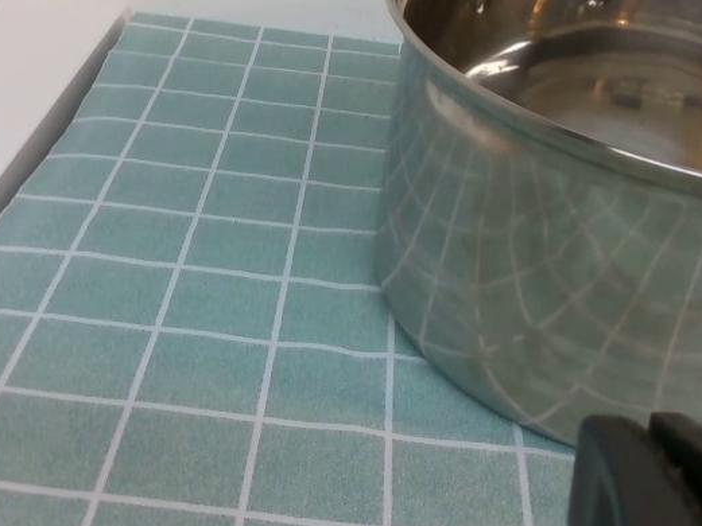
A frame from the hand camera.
- Quick one: depth of point [674, 230]?
- 23.5 cm
- Point [113, 210] is it farther from camera than point [388, 483]? Answer yes or no.
- Yes
- Please estimate how far point [113, 210] lies from point [631, 510].
- 37.1 cm
- Give me the depth of point [675, 236].
- 23.7 cm
- Is the camera closer to point [386, 242] than to point [631, 510]? Answer yes or no.
- No
- Camera distance of point [477, 16]?
- 40.5 cm
